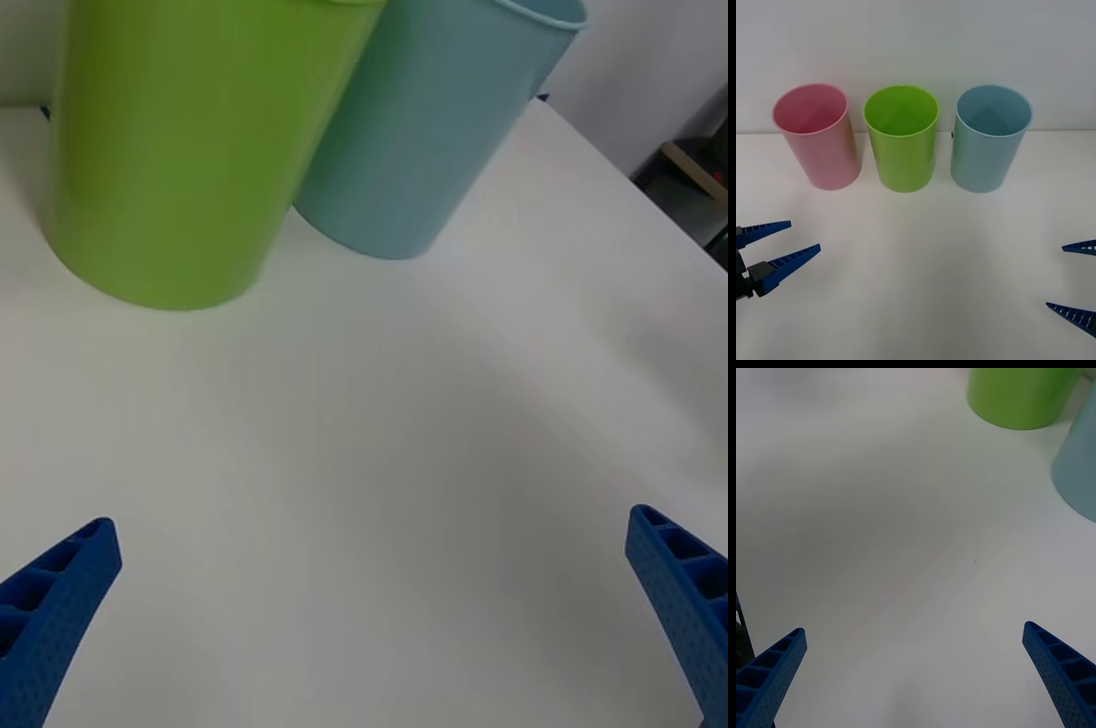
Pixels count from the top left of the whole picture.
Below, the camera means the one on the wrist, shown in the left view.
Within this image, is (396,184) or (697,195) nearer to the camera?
(396,184)

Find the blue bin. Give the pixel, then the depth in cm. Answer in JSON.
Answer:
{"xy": [434, 80], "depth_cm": 44.2}

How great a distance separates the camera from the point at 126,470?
0.365m

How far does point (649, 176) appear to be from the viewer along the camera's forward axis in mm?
1500

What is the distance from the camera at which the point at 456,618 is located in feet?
1.268

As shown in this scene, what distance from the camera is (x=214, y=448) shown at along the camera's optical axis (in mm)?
396

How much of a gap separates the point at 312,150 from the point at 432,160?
120mm

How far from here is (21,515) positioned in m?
0.330

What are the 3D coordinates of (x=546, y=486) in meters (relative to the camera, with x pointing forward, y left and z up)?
(0.481, -0.130, -0.087)

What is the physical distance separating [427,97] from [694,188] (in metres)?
1.305

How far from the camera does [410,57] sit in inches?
17.25

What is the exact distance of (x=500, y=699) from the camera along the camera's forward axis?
1.204 ft

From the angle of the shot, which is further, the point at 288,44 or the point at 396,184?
the point at 396,184

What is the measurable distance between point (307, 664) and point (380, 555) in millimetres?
77

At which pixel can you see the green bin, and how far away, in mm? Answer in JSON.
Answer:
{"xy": [202, 69], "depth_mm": 312}

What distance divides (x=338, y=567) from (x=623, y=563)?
8.39 inches

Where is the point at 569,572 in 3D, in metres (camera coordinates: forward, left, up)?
(0.440, -0.133, -0.135)

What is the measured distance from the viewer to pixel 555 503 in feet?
1.552

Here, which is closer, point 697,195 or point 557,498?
point 557,498
